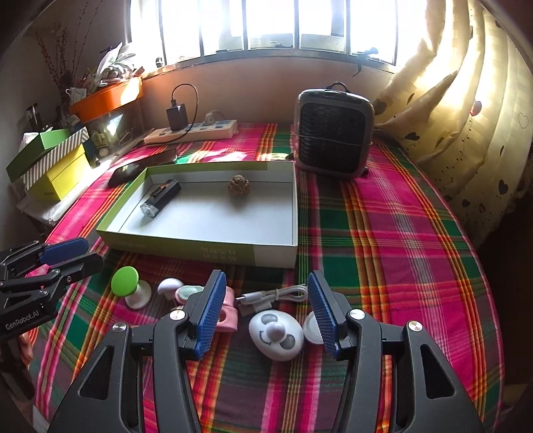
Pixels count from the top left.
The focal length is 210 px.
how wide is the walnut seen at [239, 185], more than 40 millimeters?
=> No.
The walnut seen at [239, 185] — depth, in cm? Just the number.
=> 25.7
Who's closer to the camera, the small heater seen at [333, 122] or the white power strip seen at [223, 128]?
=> small heater
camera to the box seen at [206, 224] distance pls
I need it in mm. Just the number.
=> 241
